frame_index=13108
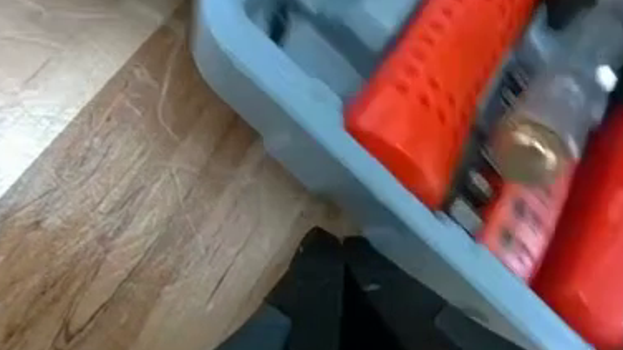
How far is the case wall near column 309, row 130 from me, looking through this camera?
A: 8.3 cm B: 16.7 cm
A: 8.3 cm
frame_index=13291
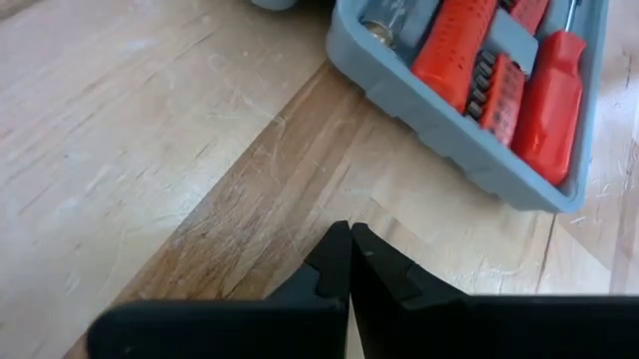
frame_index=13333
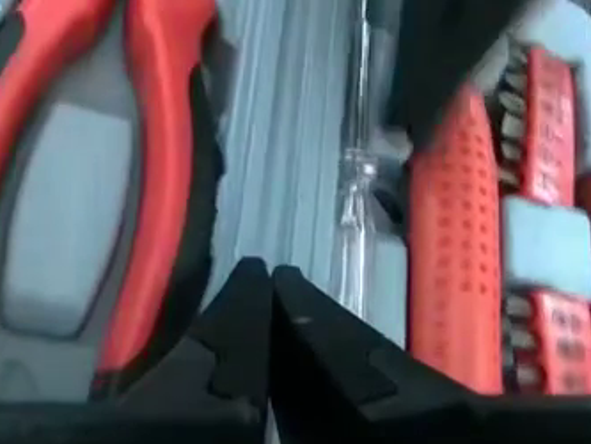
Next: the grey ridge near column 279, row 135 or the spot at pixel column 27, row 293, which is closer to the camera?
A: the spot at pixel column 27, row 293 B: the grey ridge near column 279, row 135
A: the spot at pixel column 27, row 293
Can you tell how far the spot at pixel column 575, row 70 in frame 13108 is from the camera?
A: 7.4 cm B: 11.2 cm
B: 11.2 cm
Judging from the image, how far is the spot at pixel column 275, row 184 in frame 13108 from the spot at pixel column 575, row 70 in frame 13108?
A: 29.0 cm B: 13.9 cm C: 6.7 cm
C: 6.7 cm
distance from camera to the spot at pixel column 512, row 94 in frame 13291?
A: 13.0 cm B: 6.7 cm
A: 13.0 cm
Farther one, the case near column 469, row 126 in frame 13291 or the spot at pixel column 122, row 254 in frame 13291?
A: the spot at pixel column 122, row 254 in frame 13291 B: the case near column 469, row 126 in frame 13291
B: the case near column 469, row 126 in frame 13291
